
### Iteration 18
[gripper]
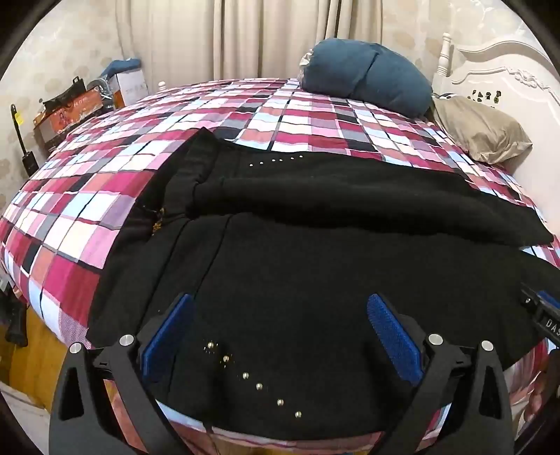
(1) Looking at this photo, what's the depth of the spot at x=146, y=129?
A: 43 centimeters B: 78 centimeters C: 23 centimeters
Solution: A: 43 centimeters
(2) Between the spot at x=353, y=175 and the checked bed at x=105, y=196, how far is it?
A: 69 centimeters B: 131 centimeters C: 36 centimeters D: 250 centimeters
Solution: C: 36 centimeters
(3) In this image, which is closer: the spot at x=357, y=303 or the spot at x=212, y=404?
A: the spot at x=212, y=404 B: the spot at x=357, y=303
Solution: A: the spot at x=212, y=404
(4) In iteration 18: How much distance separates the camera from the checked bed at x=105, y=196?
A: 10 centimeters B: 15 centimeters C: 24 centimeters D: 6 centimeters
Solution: C: 24 centimeters
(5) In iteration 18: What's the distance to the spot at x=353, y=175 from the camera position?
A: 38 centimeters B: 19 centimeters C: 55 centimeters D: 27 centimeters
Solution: D: 27 centimeters

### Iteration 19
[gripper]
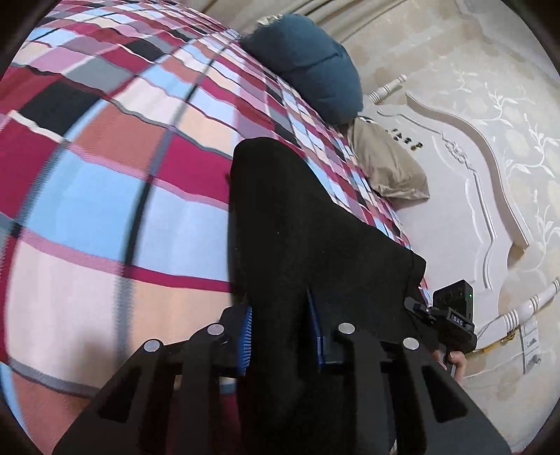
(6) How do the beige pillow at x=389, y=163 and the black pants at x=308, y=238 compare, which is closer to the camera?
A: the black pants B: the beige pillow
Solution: A: the black pants
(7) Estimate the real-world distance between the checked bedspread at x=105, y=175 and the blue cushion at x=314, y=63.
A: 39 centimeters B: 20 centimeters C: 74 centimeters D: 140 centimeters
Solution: C: 74 centimeters
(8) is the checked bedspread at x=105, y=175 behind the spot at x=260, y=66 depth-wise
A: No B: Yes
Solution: A: No
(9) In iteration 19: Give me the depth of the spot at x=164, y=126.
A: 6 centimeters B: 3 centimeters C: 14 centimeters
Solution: C: 14 centimeters
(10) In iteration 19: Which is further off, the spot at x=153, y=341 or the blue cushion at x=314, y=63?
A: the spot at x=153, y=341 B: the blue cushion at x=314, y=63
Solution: B: the blue cushion at x=314, y=63

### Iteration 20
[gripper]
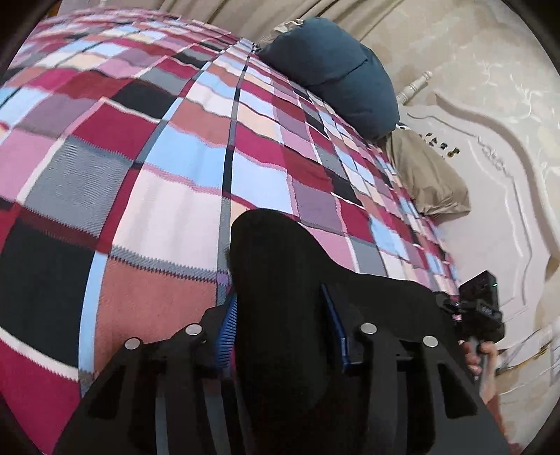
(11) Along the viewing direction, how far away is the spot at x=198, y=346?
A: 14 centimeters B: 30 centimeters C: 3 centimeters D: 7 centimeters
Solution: D: 7 centimeters
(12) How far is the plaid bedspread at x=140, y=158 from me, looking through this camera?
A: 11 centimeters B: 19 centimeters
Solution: A: 11 centimeters
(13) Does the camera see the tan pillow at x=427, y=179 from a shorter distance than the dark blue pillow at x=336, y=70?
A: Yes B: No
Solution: B: No
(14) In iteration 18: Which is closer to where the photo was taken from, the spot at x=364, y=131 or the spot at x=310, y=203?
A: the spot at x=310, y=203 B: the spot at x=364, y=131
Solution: A: the spot at x=310, y=203
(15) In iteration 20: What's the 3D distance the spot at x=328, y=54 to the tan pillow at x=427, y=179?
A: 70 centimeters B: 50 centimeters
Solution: B: 50 centimeters
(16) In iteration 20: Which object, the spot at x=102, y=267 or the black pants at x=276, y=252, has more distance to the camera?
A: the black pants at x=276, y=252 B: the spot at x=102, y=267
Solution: A: the black pants at x=276, y=252
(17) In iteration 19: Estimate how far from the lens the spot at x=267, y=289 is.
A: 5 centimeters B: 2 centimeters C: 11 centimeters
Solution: C: 11 centimeters
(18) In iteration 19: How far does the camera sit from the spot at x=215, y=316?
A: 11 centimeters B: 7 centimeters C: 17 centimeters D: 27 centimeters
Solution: A: 11 centimeters
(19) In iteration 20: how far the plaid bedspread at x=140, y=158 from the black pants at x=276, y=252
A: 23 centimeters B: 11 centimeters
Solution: B: 11 centimeters
